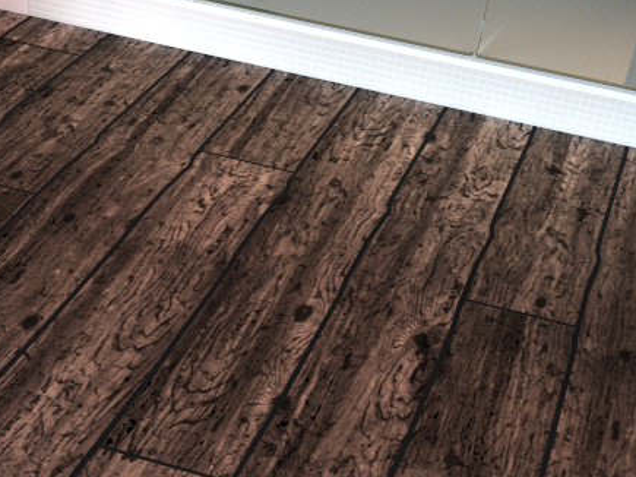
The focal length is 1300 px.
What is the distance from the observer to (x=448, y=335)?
2259 mm

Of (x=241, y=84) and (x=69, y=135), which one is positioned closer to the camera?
(x=69, y=135)

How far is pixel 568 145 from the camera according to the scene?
2.88m

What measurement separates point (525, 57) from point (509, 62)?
0.13 ft

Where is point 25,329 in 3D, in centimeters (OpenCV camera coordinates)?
(-48, 15, 218)

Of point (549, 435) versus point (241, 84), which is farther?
point (241, 84)

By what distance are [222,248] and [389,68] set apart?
0.77 meters

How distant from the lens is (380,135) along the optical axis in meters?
2.84

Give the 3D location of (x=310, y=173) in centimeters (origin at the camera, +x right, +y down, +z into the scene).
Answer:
(-1, -14, 268)

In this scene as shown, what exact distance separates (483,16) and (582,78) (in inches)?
10.3

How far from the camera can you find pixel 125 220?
247 centimetres

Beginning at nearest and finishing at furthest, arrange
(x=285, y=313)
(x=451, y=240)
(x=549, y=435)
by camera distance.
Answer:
1. (x=549, y=435)
2. (x=285, y=313)
3. (x=451, y=240)

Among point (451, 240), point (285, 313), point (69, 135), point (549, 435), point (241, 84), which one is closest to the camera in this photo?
point (549, 435)

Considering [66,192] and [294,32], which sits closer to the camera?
[66,192]

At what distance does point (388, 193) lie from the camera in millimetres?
2640

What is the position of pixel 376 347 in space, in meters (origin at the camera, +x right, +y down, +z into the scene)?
(0.10, 0.18, 2.22)

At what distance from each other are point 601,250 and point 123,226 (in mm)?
926

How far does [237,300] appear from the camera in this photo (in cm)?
229

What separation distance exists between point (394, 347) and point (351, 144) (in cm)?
70

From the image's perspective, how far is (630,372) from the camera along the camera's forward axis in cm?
222

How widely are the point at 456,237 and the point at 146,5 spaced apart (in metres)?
1.04

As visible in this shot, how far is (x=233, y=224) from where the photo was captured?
2.49 m

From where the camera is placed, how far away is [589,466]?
2.02 meters
